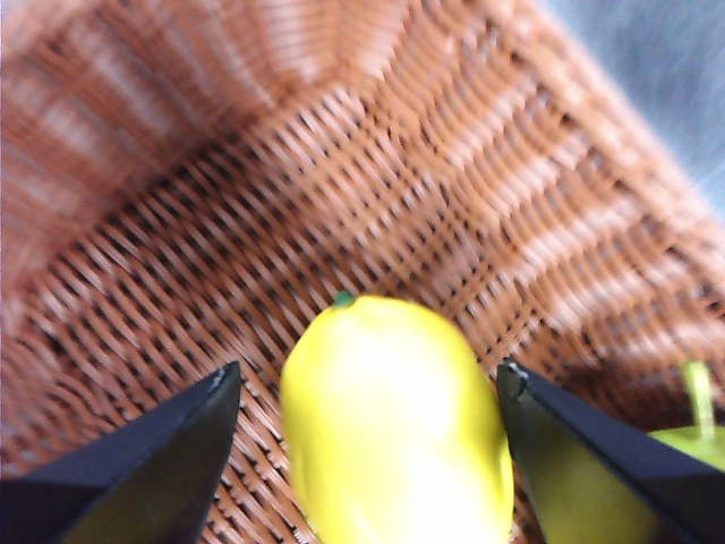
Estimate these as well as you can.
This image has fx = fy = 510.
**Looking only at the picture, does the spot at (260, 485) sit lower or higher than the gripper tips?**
In the picture, the spot at (260, 485) appears lower than the gripper tips.

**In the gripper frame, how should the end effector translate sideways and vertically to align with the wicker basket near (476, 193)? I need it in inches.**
It's 1.4 in right and 1.4 in up.

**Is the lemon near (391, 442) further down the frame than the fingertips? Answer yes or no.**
Yes.

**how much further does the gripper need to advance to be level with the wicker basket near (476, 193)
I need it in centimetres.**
Estimated 5.5 cm.

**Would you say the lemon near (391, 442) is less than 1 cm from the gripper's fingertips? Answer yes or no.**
no

